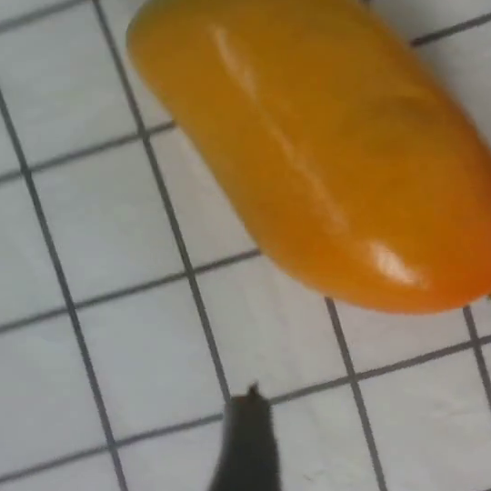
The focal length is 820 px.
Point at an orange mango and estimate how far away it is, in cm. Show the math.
Position in the image: (323, 139)
Opposite edges: (234, 208), (429, 73)
Apparent size = √((429 - 234)² + (208 - 73)²) = 237 px
True size ≈ 6.5 cm
Depth = focal length · true size / apparent size = 820 · 6.5 / 237 = 22.5 cm
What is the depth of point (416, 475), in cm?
26.8
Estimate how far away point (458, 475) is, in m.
0.267
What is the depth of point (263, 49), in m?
0.225
